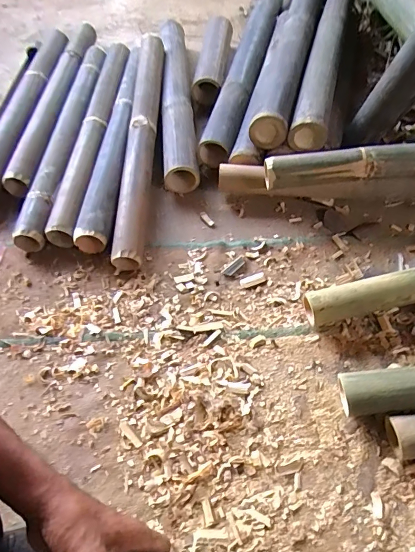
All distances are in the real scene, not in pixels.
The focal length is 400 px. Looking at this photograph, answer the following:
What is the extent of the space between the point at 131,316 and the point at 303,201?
0.411 m

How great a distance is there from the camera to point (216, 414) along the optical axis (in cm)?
56.0

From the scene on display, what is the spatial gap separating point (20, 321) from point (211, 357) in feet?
1.099

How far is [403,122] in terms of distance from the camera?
0.914 metres

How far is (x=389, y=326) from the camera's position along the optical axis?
631 millimetres

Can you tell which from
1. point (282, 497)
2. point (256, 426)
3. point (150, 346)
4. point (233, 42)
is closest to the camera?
point (282, 497)

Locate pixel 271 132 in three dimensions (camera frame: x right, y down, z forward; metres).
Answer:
(0.123, -0.275, 0.781)

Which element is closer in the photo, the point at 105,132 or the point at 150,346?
the point at 150,346

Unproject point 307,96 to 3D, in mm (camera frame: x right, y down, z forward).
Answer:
(196, -351, 797)

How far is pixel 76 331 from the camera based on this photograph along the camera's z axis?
663 mm

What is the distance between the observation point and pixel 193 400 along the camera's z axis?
1.922 feet

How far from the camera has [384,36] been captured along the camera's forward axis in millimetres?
1057

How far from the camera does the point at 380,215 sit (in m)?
0.778

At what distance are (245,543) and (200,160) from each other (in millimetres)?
700

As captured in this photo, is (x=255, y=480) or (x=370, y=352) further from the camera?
(x=370, y=352)

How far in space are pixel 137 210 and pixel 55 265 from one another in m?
0.182

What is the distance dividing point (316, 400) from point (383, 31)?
986 millimetres

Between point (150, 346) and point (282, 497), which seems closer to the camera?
point (282, 497)

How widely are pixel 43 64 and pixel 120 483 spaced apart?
3.167ft

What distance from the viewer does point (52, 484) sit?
0.351m

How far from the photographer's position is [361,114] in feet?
2.683

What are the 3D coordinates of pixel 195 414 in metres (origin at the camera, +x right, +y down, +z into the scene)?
(-0.017, 0.207, 0.574)

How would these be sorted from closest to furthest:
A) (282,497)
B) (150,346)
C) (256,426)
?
(282,497) → (256,426) → (150,346)
